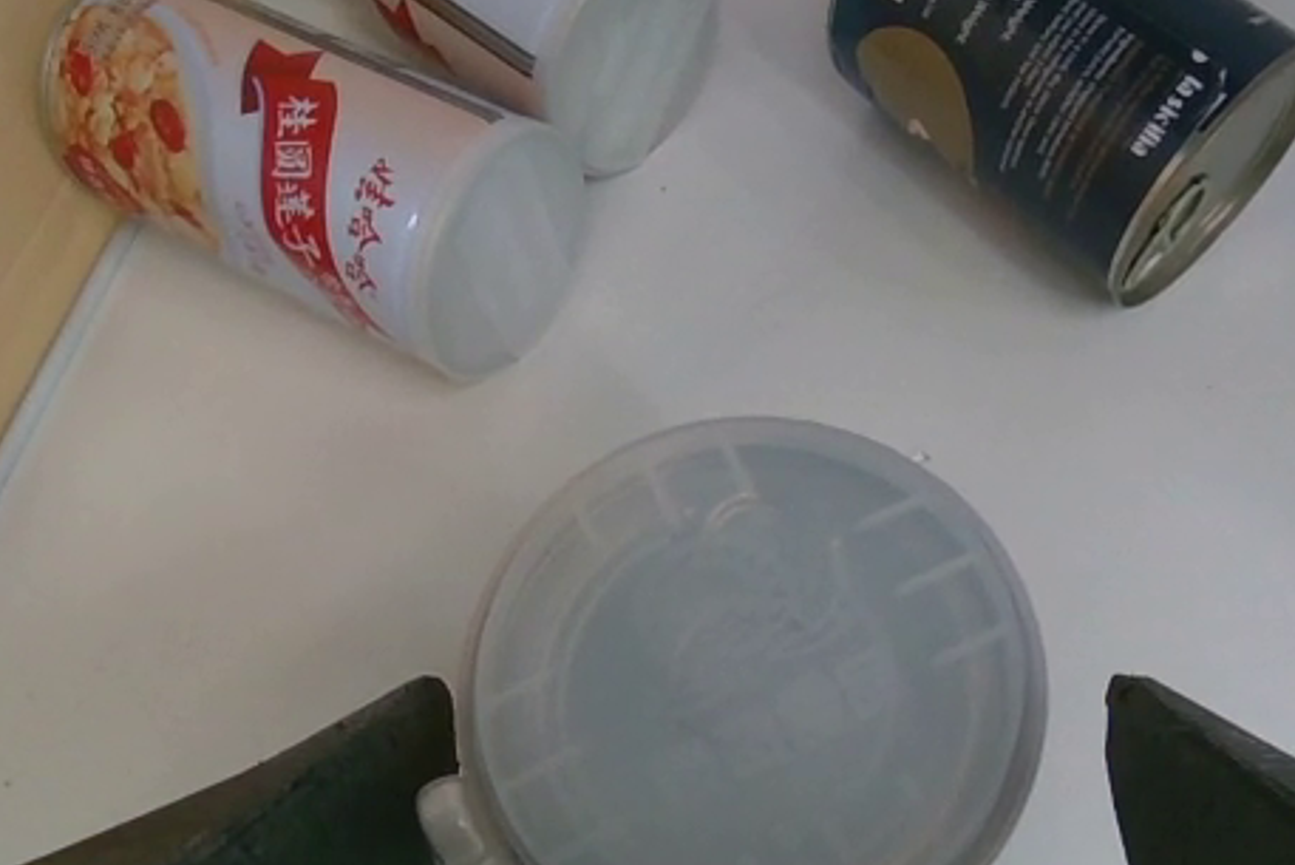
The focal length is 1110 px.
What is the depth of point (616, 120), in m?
0.30
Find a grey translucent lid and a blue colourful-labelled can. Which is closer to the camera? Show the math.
Grey translucent lid: at (758, 707), depth ≈ 12.0 cm
Blue colourful-labelled can: at (1078, 69), depth ≈ 25.6 cm
Depths: 12.0 < 25.6
Closer: grey translucent lid
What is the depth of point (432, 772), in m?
0.14
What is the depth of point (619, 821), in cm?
11.6
